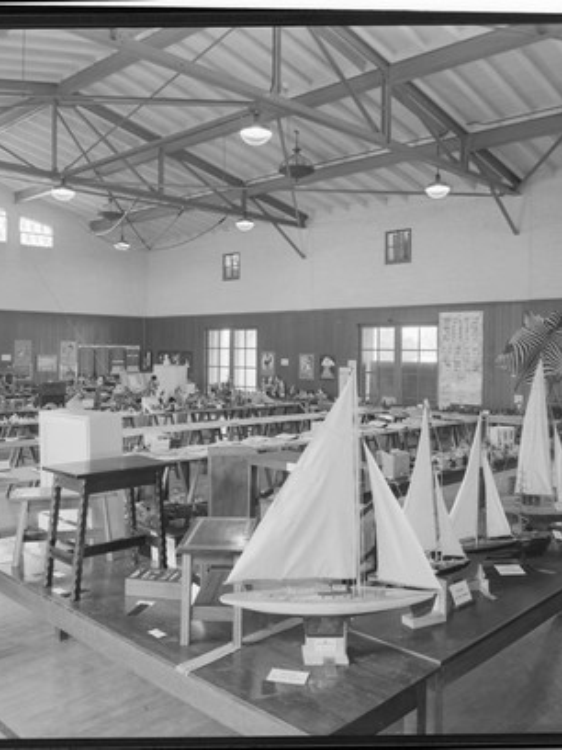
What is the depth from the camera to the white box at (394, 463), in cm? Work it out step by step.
Edges: (377, 459), (410, 459)
Physical size across the view ≈ 21.3 cm
Size in the image = 410 - 377 = 33 px
Focal length ≈ 640 px
Depth = focal length · physical size / size in the image = 640 · 21.3 / 33 = 413.1 cm
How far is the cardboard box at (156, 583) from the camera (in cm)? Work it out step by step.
Edges: (124, 583), (181, 583)
Physical size across the view ≈ 21.0 cm
Size in the image = 181 - 124 = 57 px
Depth = focal length · physical size / size in the image = 640 · 21.0 / 57 = 235.8 cm
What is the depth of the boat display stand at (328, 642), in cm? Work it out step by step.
Edges: (323, 617), (323, 665)
Physical size across the view ≈ 15.1 cm
Size in the image = 665 - 617 = 48 px
Depth = focal length · physical size / size in the image = 640 · 15.1 / 48 = 201.3 cm
